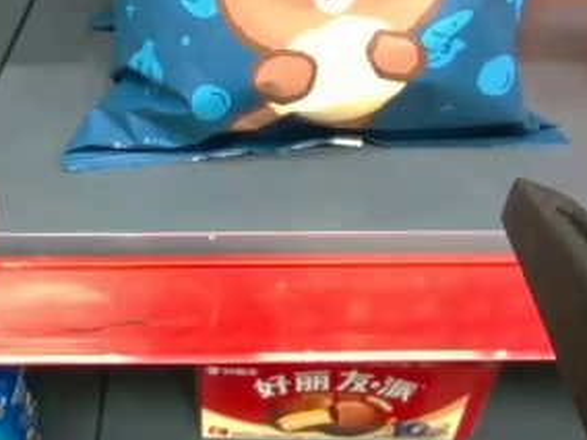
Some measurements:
Which is nearest the camera out of the surface at [269, 137] and the surface at [203, 36]?
Answer: The surface at [203, 36].
Depth of the surface at [420, 310] from the viewer? Roughly is fine.
Answer: 248 mm.
I'm checking: the bear bag seen at [313, 13] further than 600 mm from the camera? True or false?
Answer: False.
Calculate the distance from the surface at [85, 234] to the bear bag seen at [313, 13]. Roughly is fine.
Answer: 113 mm.
Say which is nearer to the lens: the surface at [476, 120] or the surface at [85, 234].
Answer: The surface at [85, 234].
